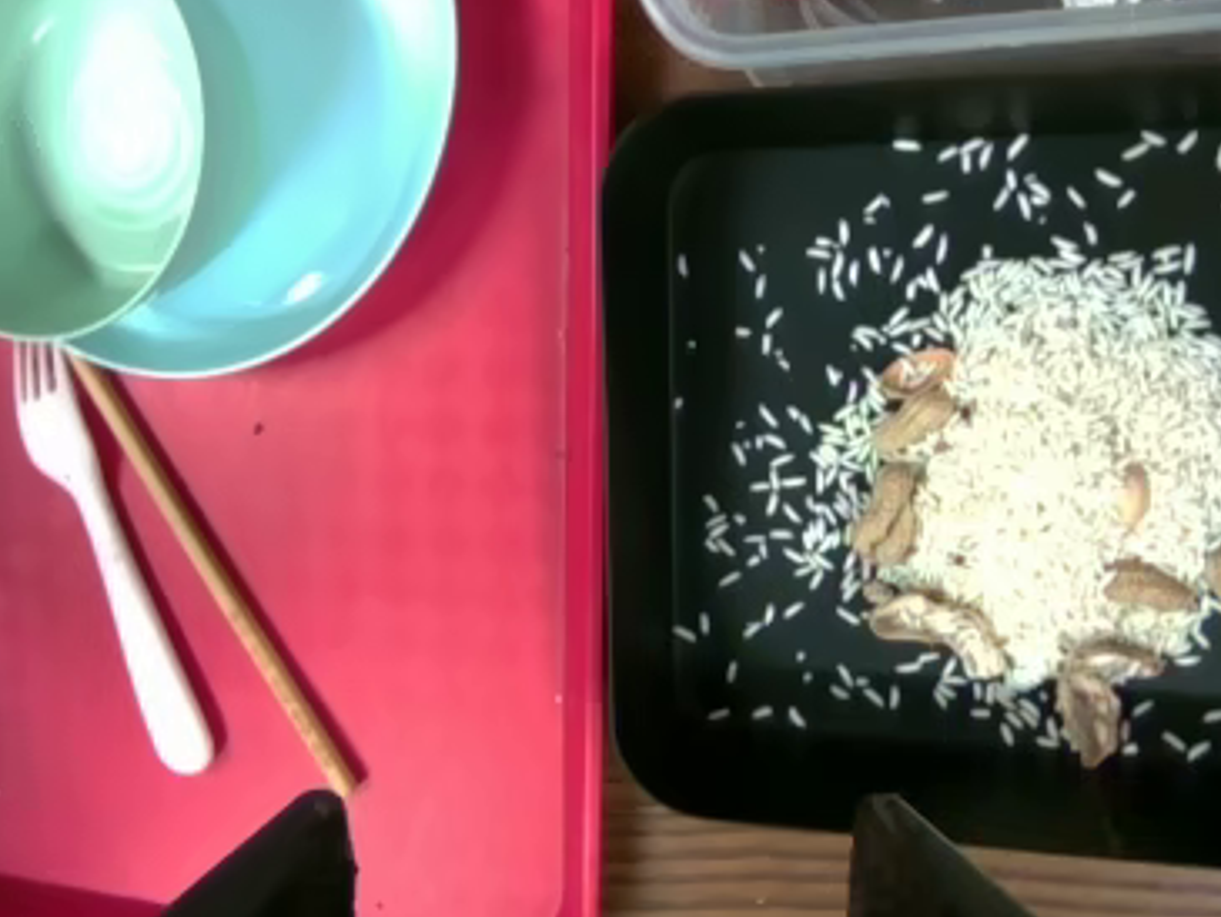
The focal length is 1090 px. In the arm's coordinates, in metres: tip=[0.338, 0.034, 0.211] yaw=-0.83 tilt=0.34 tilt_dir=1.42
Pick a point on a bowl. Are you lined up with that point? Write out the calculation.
Bowl: pixel (25, 115)
Spot straight below the gripper: (772, 446)
Gap right in the picture ~ -0.235 m
Gap up in the picture ~ 0.097 m
Picture right, in the arm's axes = (cos(yaw), sin(yaw)) = (cos(-0.83), sin(-0.83)) = (0.675, -0.738)
Picture up, in the arm's axes = (-sin(yaw), cos(yaw)) = (0.738, 0.675)
Move = gap right * picture right + gap up * picture up = -0.235 * (0.675, -0.738) + 0.097 * (0.738, 0.675) = (-0.087, 0.239) m
Target = tip + move = (0.338, 0.034) + (-0.087, 0.239) = (0.251, 0.273) m
Length of the move = sqrt((-0.087)**2 + 0.239**2) = 0.254 m
Lined up (within 0.02 m)? 0.254 >= 0.02, so no
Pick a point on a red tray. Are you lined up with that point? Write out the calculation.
Red tray: pixel (389, 460)
Spot straight below the gripper: (772, 446)
Gap right in the picture ~ -0.116 m
Gap up in the picture ~ -0.009 m
Picture right, in the arm's axes = (cos(yaw), sin(yaw)) = (cos(-0.83), sin(-0.83)) = (0.675, -0.738)
Picture up, in the arm's axes = (-sin(yaw), cos(yaw)) = (0.738, 0.675)
Move = gap right * picture right + gap up * picture up = -0.116 * (0.675, -0.738) + (-0.009) * (0.738, 0.675) = (-0.085, 0.080) m
Target = tip + move = (0.338, 0.034) + (-0.085, 0.080) = (0.253, 0.114) m
Length of the move = sqrt((-0.085)**2 + 0.080**2) = 0.117 m
Lined up (within 0.02 m)? 0.117 >= 0.02, so no
